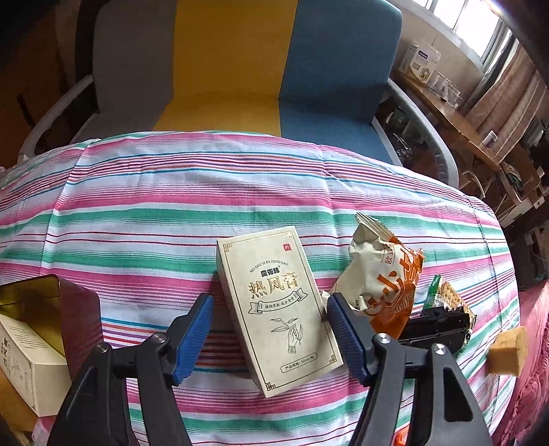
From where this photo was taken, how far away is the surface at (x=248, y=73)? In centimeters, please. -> ~51.9 cm.
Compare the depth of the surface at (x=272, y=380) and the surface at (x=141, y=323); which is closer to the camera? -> The surface at (x=272, y=380).
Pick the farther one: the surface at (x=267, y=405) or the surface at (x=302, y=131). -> The surface at (x=302, y=131).
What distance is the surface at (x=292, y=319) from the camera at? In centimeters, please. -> ~10.9 cm.
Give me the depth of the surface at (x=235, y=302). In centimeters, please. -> ~10.9 cm.
